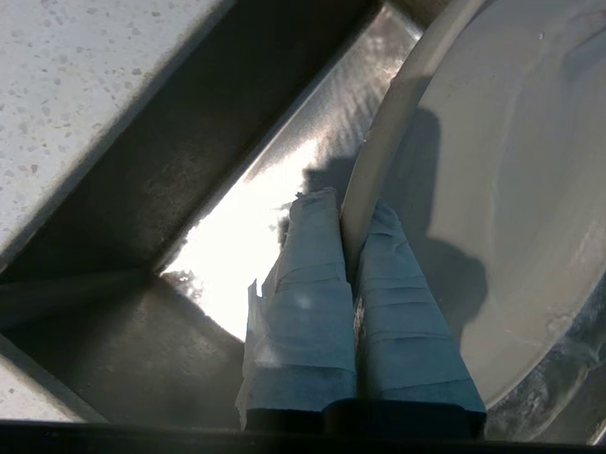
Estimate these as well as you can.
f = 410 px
If I'm looking through this camera, how far away is the dish located at [529, 176]? Answer in centimetres. A rough figure will do. Spell it out.

twenty centimetres

Judge whether point [109, 373] lies more than 10 centimetres away from the camera. Answer yes or no.

yes

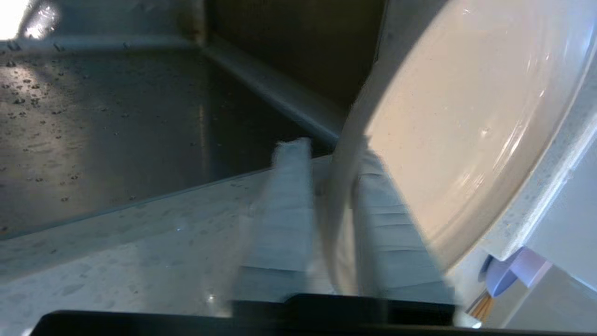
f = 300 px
If I'm looking through this camera, how far away is point [574, 177]? Answer in centimetres. A rough figure will do. Spell it out.

twenty-three centimetres

Judge whether point [482, 270] lies more than 100 centimetres away from the camera. Answer yes or no.

no

